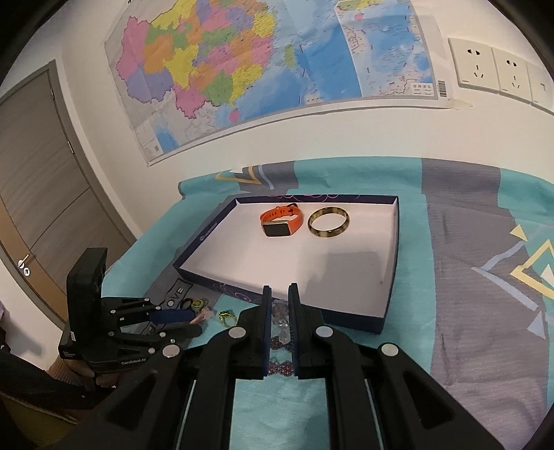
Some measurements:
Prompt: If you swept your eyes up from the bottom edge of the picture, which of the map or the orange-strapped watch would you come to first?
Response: The orange-strapped watch

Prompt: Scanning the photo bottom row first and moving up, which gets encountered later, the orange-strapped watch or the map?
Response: The map

